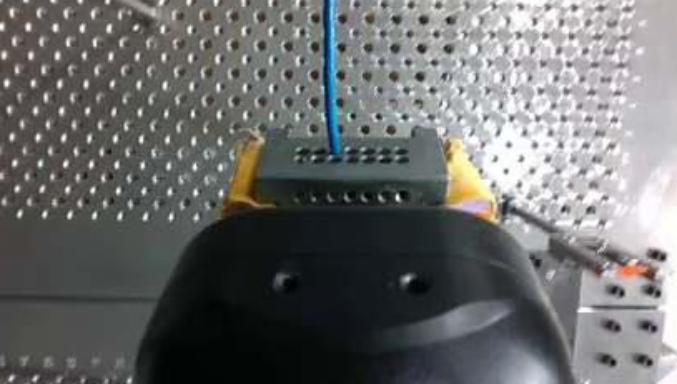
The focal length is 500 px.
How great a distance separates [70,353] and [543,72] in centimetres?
43.9

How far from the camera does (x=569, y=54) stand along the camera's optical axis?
376mm

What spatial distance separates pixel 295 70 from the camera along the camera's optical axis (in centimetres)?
37.6

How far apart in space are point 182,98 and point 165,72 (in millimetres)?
22

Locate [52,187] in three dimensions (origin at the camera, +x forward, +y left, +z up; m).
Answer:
(0.389, 0.223, 0.004)

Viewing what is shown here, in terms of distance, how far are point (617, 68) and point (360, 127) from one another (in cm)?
19.8

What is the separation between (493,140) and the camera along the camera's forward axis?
1.268 feet

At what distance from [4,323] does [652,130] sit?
1.770 ft

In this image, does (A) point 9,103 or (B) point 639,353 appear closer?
(A) point 9,103

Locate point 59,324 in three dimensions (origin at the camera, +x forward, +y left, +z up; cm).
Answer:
(40.7, 22.9, -10.9)

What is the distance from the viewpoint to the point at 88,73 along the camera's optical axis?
0.374m

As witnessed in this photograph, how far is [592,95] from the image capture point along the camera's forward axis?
15.01 inches

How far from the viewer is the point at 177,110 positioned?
380mm

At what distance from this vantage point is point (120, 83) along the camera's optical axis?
37.6cm

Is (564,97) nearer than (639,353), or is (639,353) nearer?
(564,97)

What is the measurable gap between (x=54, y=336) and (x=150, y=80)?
0.226 metres

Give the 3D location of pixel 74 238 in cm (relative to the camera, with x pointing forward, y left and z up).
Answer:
(39.6, 21.0, -3.7)

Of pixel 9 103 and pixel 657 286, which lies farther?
pixel 657 286

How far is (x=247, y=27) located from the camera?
370 mm

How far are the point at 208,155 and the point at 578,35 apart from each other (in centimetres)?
29.2

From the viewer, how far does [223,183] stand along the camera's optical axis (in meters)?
0.390
